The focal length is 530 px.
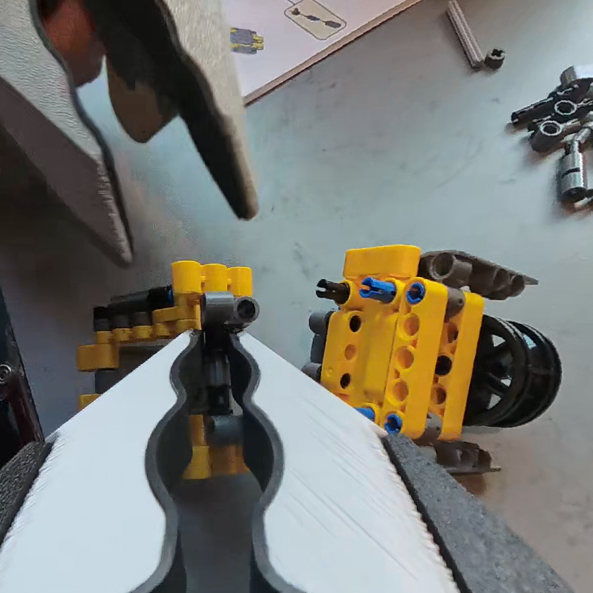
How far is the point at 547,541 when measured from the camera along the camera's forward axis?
15.0 centimetres

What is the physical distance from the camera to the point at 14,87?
12.1 centimetres

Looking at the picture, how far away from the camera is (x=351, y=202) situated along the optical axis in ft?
0.717

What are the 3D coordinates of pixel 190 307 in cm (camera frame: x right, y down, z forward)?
(-2.9, 0.4, 14.0)

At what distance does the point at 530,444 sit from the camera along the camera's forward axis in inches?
6.53

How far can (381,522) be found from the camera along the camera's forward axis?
0.078 m

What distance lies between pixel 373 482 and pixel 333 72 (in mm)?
213

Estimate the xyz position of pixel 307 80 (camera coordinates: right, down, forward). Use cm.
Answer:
(0.2, -9.0, 25.6)

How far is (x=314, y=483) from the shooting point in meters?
0.084

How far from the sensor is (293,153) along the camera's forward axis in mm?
233

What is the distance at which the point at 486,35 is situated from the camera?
268 mm

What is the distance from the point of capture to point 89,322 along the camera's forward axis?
18.9 cm

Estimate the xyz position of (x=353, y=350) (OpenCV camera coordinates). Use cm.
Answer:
(1.4, 1.6, 14.8)

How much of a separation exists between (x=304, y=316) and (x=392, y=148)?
84 mm
